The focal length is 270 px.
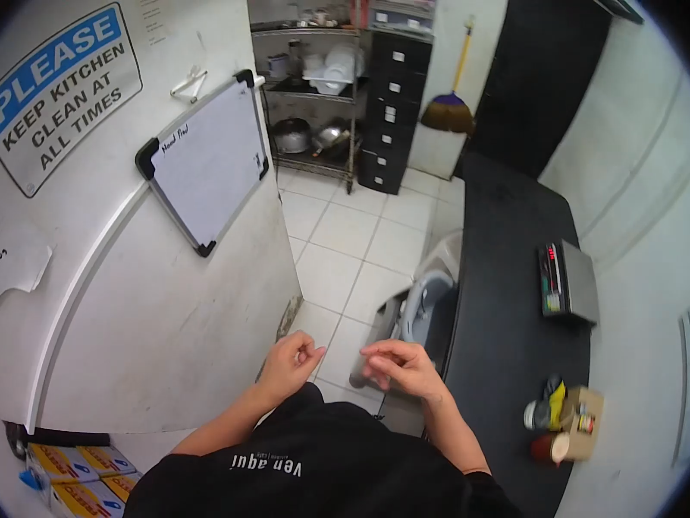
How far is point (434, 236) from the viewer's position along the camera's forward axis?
6.440ft

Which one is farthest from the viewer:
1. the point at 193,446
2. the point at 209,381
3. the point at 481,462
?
the point at 209,381

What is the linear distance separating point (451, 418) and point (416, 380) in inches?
3.87

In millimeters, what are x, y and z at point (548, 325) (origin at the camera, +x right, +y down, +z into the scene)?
(766, 235, 750)

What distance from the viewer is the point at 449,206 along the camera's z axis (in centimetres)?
215.2

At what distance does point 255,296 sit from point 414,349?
740 mm

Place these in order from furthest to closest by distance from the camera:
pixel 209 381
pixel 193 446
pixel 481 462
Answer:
pixel 209 381, pixel 481 462, pixel 193 446

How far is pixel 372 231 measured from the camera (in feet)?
6.338

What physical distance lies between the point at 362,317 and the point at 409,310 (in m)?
0.783

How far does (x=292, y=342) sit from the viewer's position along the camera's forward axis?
0.362m

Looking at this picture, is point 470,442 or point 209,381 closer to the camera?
point 470,442

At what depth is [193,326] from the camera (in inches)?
23.05

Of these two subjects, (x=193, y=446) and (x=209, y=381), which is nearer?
(x=193, y=446)

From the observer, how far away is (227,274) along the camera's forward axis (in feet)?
2.226

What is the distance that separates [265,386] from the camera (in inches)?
13.50

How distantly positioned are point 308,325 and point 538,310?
1247 millimetres

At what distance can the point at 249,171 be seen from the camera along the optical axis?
0.595 meters

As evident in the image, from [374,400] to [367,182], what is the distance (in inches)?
63.61

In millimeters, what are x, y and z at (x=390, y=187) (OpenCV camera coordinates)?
(374, -582, 2100)

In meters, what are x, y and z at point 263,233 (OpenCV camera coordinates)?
(-0.263, -0.083, 0.827)

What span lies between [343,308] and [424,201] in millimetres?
1147

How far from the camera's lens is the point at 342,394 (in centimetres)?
129.4
